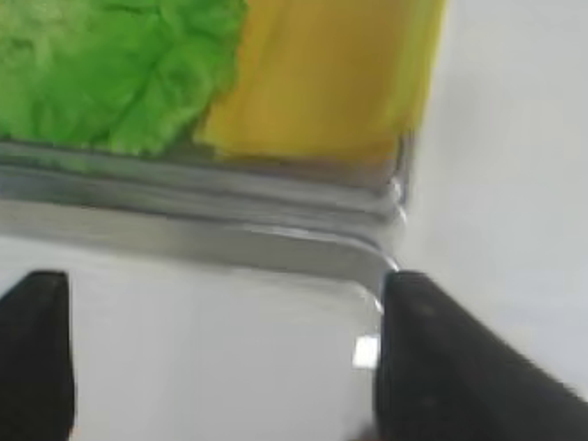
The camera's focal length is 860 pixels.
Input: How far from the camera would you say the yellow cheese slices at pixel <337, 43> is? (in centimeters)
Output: Maybe 32.0 centimeters.
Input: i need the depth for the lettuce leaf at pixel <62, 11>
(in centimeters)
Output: It's roughly 34.7 centimeters from the lens.
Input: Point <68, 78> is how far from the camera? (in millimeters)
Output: Approximately 335 millimeters.
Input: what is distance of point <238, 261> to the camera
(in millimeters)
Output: Estimated at 343 millimeters.
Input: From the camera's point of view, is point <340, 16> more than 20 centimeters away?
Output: yes
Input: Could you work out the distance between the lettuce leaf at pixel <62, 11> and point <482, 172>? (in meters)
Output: About 0.182 meters.
